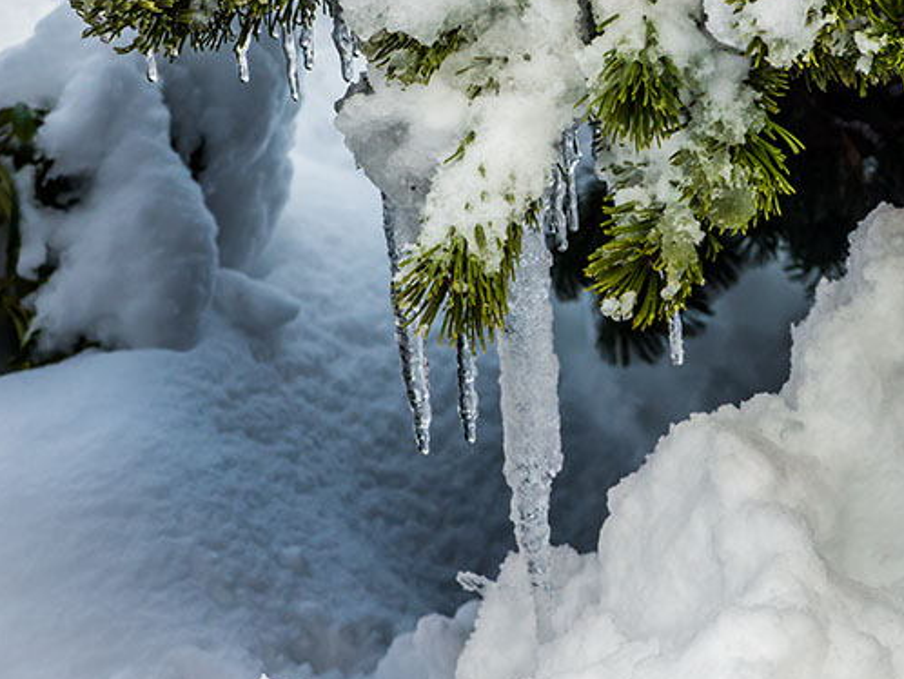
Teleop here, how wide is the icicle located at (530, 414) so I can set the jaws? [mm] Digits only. 25
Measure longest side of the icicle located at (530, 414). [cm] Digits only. 20.0
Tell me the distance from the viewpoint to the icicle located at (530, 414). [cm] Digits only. 73.2
